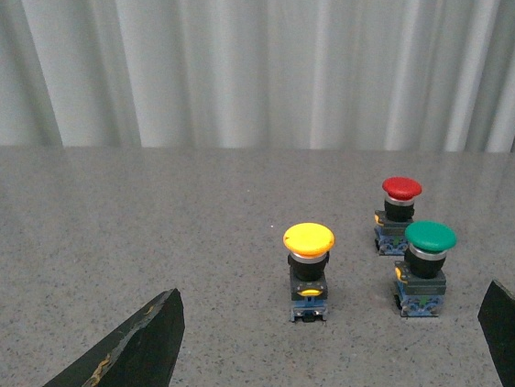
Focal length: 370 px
| fingertips nearer the green button or the yellow cap | The yellow cap |
